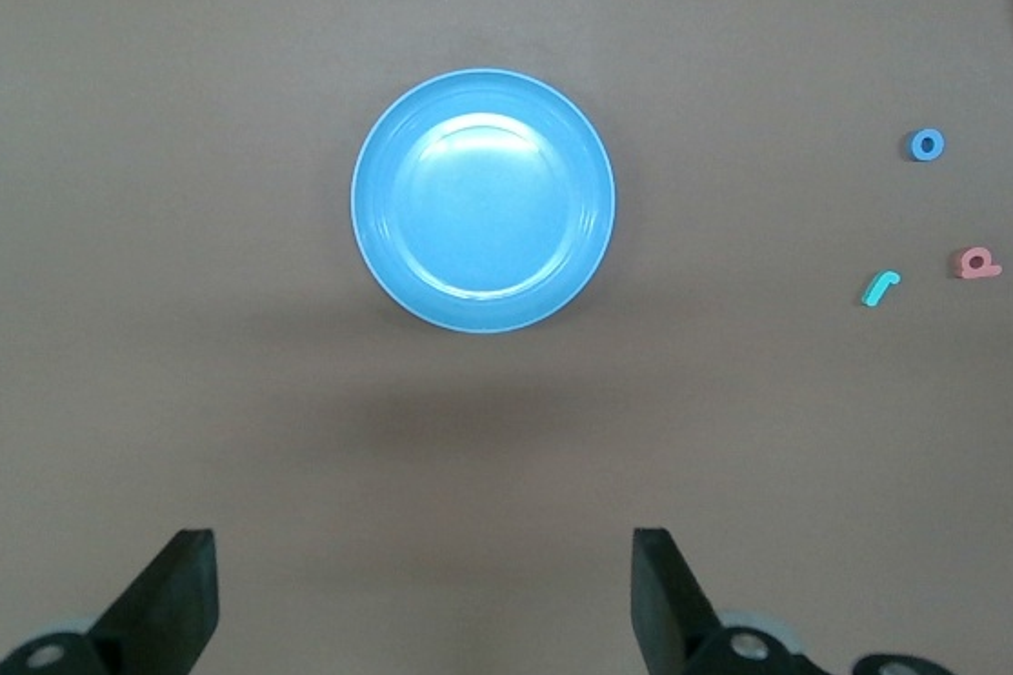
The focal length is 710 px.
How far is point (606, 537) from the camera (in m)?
0.594
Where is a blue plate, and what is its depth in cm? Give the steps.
Pixel: (484, 186)
Opposite edges: (351, 201), (613, 201)
Size in the image = 613 - 351 = 262 px
Actual size: about 19.7 cm
Distance from the camera = focal length * actual size / size in the image = 710 * 19.7 / 262 = 53.4 cm
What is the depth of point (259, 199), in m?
0.547
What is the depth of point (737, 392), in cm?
57.7
